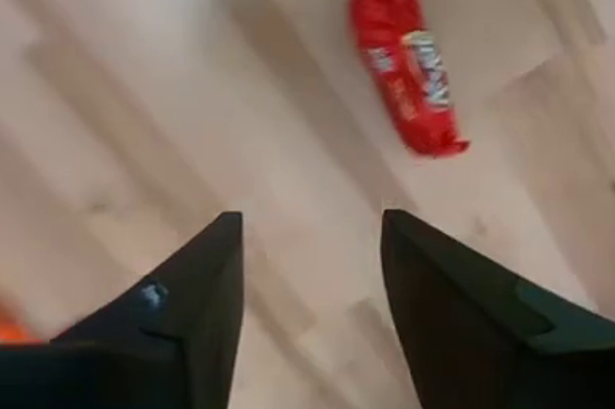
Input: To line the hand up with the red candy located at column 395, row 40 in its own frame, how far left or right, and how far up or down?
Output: 3.2 cm right, 2.6 cm up
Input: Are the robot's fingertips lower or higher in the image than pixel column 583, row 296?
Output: higher
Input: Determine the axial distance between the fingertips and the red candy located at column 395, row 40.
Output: 9.7 cm
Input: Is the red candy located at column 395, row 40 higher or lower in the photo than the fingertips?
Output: higher
